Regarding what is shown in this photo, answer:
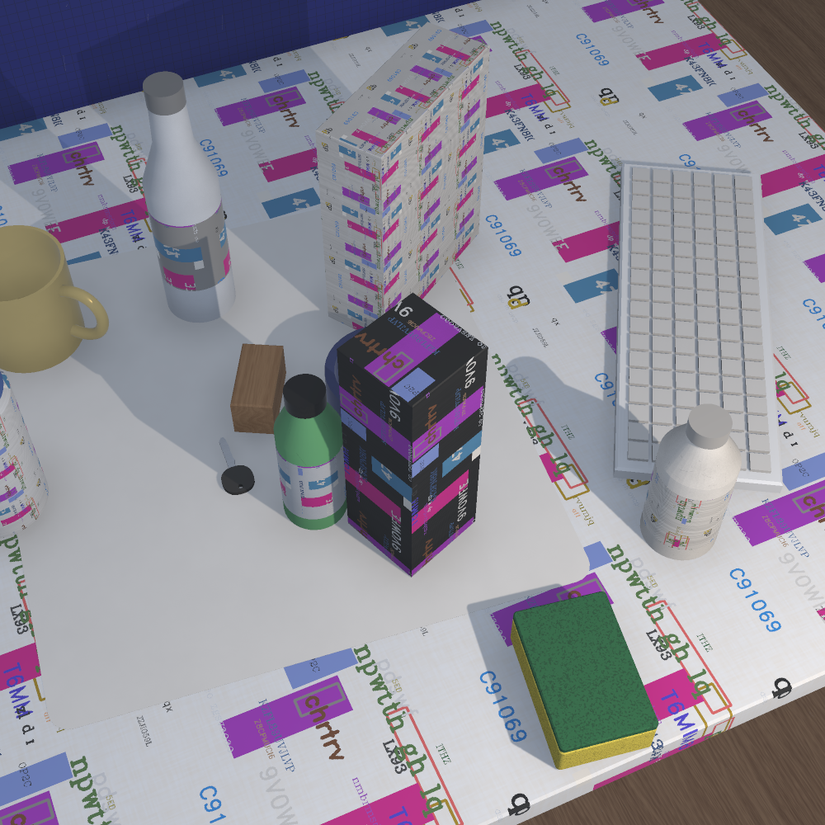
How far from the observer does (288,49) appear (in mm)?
1363

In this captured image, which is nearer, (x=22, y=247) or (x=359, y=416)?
(x=359, y=416)

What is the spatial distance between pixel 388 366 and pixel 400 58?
31.4 centimetres

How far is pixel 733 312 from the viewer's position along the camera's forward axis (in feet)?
3.677

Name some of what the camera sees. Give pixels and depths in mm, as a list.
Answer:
- bottle (691, 485): 915 mm
- sponge (582, 680): 889 mm

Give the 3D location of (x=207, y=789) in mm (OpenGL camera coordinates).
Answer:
(-137, -253, -878)

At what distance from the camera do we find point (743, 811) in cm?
178.0

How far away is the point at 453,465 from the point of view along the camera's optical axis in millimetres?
915

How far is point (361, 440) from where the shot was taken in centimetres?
90.0

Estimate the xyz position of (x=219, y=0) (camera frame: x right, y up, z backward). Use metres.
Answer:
(-0.190, 0.404, -1.285)

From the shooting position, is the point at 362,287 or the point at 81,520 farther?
the point at 362,287

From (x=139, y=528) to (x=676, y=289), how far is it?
49.8cm

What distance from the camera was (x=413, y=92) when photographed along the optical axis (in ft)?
3.284

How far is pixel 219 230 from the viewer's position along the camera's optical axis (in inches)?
42.12

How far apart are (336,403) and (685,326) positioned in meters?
0.310

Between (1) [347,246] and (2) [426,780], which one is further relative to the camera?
(1) [347,246]

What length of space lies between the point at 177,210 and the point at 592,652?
1.525ft

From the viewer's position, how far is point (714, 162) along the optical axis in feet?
4.144
